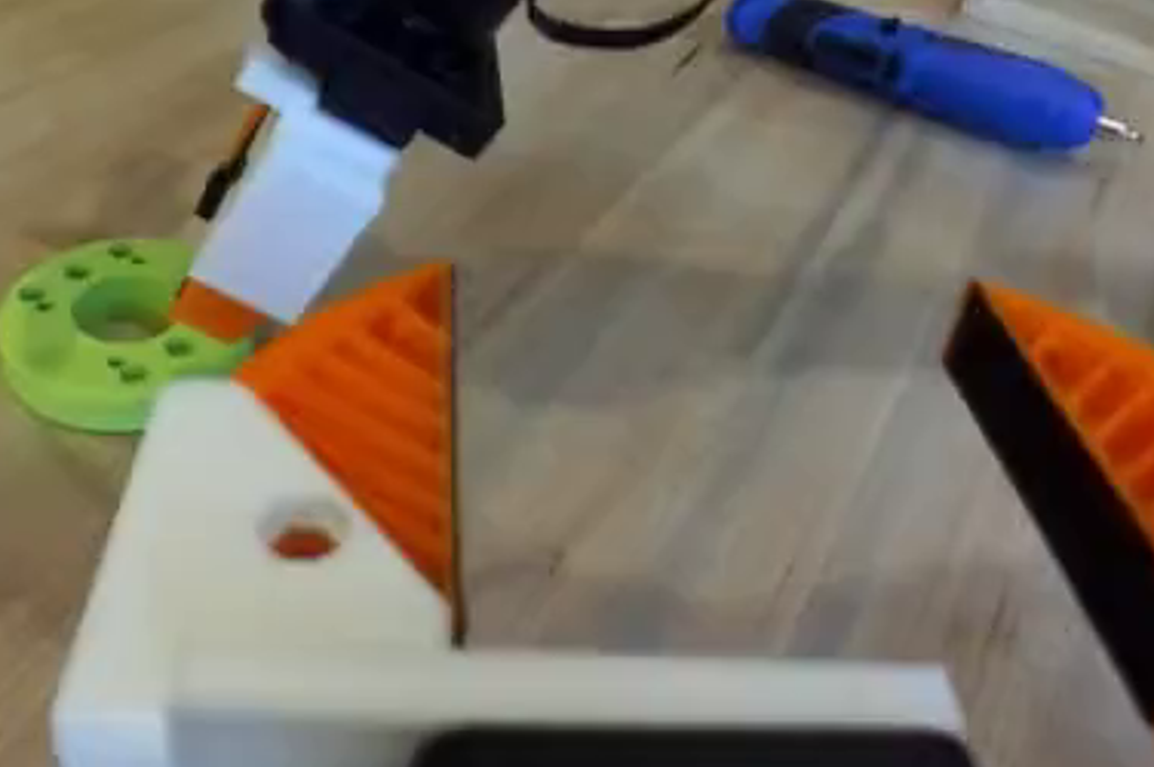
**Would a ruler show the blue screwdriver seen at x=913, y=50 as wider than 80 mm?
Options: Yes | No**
No

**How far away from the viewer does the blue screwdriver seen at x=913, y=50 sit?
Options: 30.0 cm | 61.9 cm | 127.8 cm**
61.9 cm

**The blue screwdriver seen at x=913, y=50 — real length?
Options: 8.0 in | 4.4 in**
8.0 in

